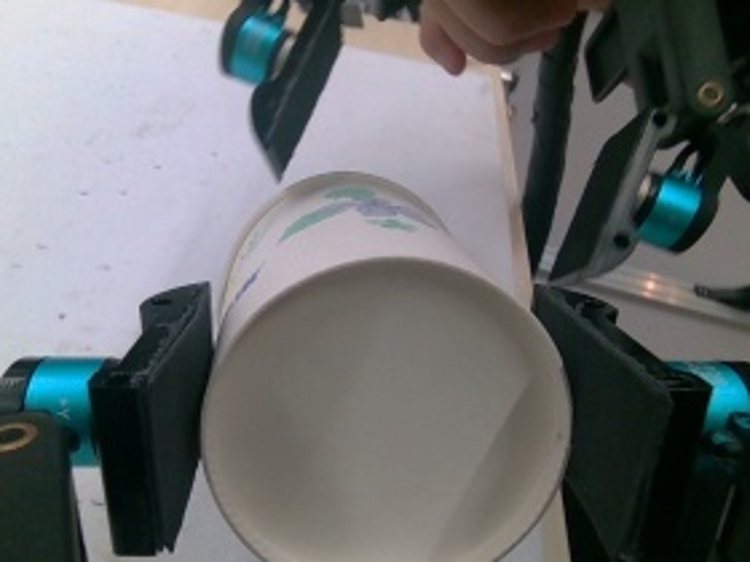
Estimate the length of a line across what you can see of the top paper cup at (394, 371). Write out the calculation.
True size ≈ 5.1 cm
Opposite edges: (233, 525), (489, 282)
Apparent size = sqrt((489 - 233)^2 + (525 - 282)^2) = 353 px
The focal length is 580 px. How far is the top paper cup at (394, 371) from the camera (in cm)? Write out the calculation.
Depth = focal length * true size / apparent size = 580 * 5.1 / 353 = 8.4 cm
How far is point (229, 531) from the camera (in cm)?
19.4
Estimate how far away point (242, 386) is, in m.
0.085
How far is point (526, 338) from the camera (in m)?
0.084
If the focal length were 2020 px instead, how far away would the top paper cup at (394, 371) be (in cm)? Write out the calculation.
Depth = focal length * true size / apparent size = 2020 * 5.1 / 353 = 29.2 cm
